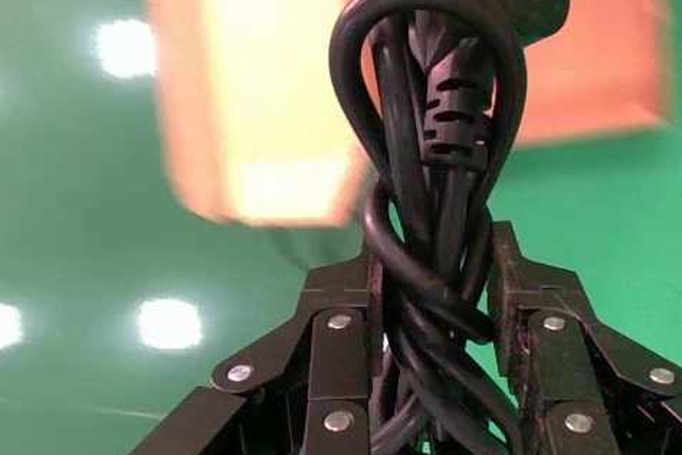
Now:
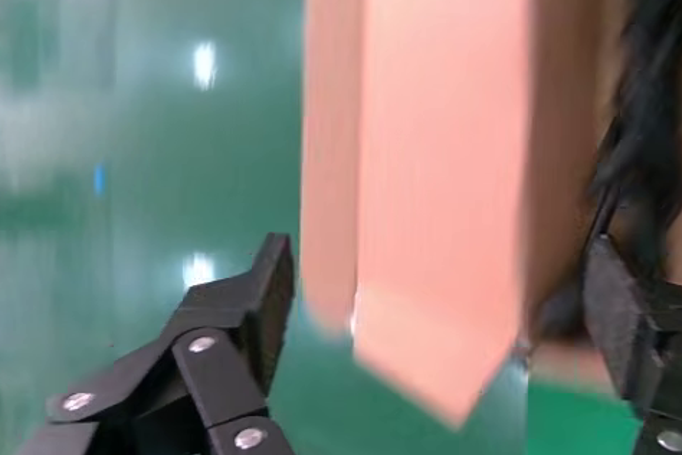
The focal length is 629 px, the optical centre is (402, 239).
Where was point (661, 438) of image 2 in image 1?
on the gripper
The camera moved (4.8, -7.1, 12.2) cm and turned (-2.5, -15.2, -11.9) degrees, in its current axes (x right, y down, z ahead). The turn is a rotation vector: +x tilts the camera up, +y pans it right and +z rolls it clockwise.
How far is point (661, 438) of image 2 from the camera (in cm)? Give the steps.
Match in image 1: it moves with the camera, so can't triangulate
Estimated depth ≈ 9.2 cm
